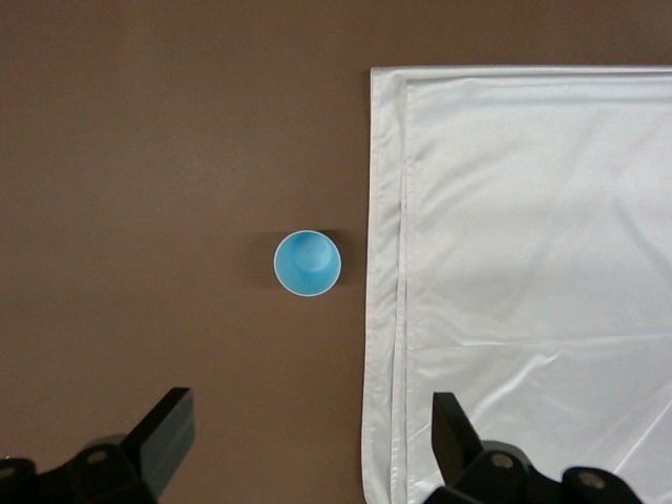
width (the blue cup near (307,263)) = 84 mm.
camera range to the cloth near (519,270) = 547 mm.
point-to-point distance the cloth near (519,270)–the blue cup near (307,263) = 286 mm.
